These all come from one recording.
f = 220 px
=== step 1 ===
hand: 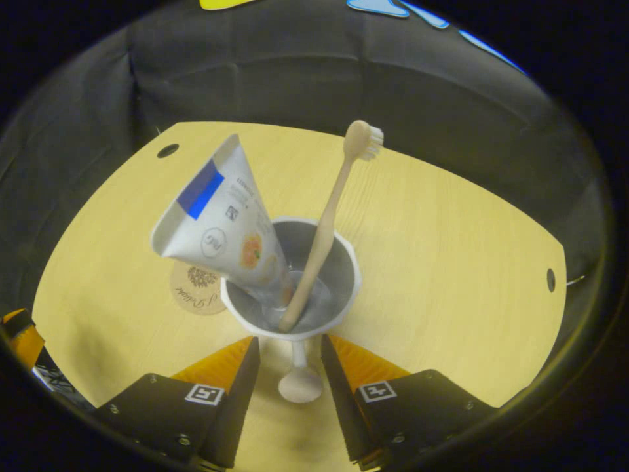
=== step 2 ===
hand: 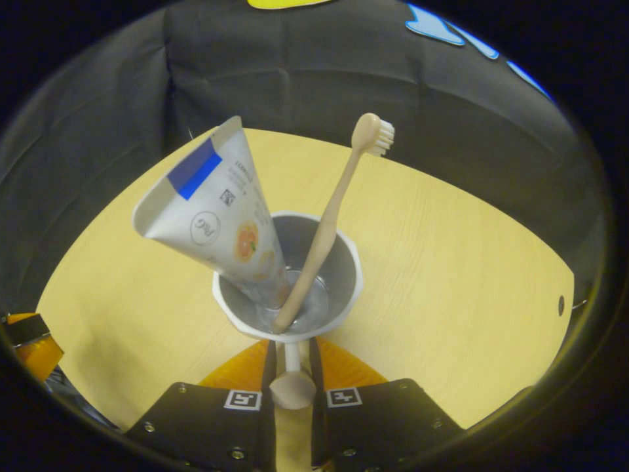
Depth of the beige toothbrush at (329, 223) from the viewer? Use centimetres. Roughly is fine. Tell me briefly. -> Depth: 11 cm.
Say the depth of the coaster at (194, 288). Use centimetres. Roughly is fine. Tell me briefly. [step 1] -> Roughly 20 cm.
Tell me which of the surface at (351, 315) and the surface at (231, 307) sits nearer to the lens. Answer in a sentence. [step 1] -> The surface at (231, 307) sits closer.
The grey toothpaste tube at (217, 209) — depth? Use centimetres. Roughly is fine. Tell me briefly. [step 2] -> Depth: 6 cm.
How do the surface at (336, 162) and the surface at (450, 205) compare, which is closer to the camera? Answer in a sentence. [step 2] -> Pretty sure it's the surface at (450, 205).
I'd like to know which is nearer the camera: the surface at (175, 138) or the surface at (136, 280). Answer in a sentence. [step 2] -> I'd say the surface at (136, 280).
